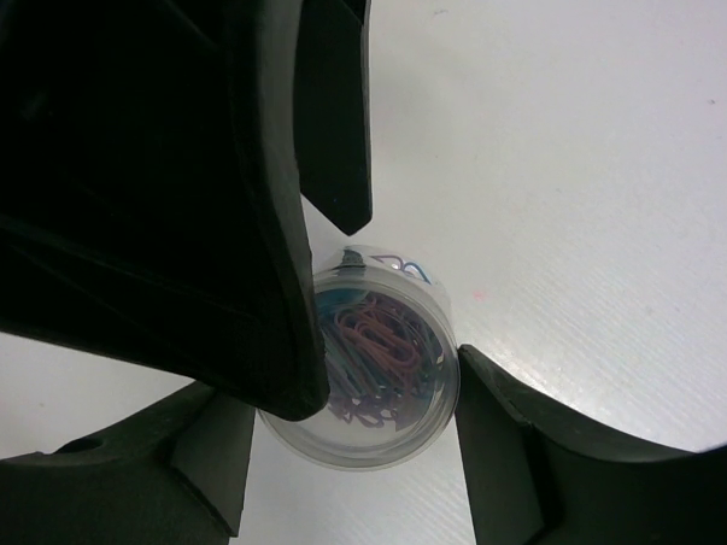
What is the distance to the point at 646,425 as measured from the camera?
0.26 metres

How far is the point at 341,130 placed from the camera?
153mm

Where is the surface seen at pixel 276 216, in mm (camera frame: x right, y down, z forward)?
(-12, -8, 66)

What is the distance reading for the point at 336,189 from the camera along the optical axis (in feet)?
0.54

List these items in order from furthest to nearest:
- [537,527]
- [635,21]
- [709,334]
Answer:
[635,21] → [709,334] → [537,527]

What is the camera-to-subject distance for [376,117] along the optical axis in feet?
1.01

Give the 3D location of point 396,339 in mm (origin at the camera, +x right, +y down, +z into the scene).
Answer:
(9, 18, 129)

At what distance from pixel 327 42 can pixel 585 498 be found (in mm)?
129

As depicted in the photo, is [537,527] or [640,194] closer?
[537,527]

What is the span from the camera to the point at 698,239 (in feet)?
0.89

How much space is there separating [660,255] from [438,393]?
214mm

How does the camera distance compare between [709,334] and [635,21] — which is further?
[635,21]

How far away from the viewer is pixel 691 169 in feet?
0.91

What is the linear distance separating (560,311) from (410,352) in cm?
17.8

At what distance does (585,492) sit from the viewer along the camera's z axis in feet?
0.20

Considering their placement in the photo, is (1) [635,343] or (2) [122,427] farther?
(1) [635,343]

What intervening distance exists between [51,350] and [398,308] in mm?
286

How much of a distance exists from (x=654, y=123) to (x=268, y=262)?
11.79 inches

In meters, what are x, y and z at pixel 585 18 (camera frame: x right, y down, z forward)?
(0.141, -0.161, 0.301)

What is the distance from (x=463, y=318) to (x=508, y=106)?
13.6 centimetres

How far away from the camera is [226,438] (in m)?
0.11

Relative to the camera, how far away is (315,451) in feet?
0.43

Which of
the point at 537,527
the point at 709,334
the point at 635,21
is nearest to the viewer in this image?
the point at 537,527
